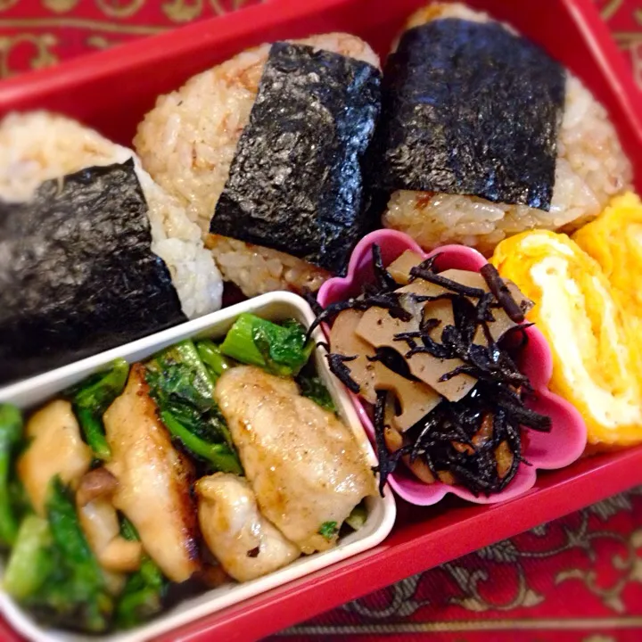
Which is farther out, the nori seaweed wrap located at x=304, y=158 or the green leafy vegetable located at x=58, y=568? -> nori seaweed wrap
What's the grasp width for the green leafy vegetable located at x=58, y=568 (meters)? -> 0.018
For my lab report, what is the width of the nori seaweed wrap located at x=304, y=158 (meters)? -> 0.029
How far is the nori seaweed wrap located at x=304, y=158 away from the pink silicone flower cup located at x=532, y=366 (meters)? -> 0.069
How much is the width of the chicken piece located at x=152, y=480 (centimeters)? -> 1.7
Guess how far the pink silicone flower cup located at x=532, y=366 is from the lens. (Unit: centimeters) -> 22.0
